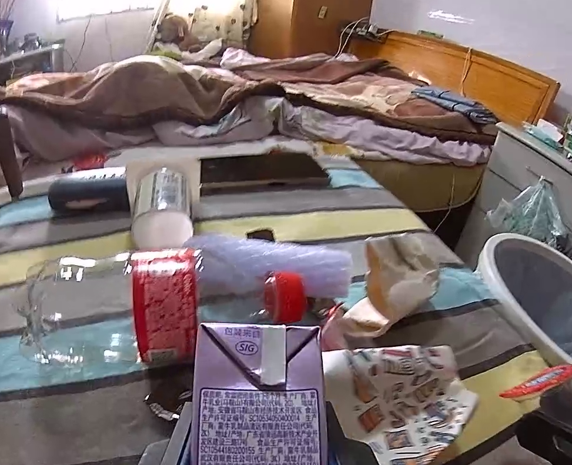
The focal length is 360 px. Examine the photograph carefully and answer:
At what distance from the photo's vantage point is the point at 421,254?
245 millimetres

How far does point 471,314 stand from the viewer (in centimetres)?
25.6

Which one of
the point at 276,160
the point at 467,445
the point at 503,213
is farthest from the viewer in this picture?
the point at 503,213

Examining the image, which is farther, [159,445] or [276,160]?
[276,160]

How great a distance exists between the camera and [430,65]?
163.7cm

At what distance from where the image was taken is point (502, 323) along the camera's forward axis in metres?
0.252

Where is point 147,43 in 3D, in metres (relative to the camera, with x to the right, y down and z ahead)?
(-0.956, -1.461, 2.292)

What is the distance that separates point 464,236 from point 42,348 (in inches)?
49.56

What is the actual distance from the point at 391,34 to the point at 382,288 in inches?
84.79

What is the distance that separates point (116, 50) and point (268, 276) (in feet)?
9.270

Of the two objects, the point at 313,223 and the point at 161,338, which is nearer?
the point at 161,338

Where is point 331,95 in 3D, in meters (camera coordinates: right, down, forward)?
(0.178, -0.540, 1.335)

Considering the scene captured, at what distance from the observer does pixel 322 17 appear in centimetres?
202.7

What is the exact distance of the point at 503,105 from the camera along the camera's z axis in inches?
50.31

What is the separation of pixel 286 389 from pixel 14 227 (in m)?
0.330

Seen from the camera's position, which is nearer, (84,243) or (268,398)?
(268,398)

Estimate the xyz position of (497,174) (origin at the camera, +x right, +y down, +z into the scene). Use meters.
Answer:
(0.668, -0.222, 1.013)

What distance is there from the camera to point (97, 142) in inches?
28.32

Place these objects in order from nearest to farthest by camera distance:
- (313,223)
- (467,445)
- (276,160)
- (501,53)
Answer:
(467,445) → (313,223) → (276,160) → (501,53)

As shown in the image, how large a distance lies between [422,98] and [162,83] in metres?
0.887

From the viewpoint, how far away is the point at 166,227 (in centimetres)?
24.5

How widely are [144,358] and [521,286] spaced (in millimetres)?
466

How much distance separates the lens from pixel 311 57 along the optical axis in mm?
1797
